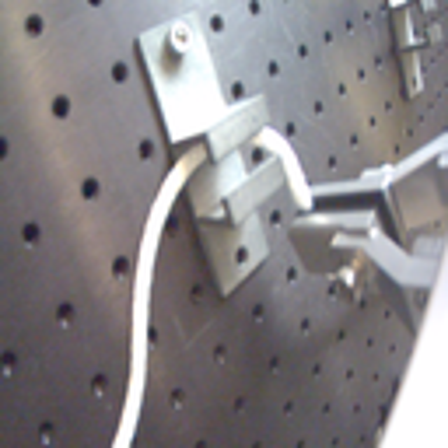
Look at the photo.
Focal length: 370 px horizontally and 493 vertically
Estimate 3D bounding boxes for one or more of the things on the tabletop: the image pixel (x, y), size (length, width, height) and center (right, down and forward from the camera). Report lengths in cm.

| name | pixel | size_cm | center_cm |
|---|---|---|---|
| silver metal bracket | [225, 197] | [8.6, 3.0, 2.9] | [0.0, -2.1, 13.9] |

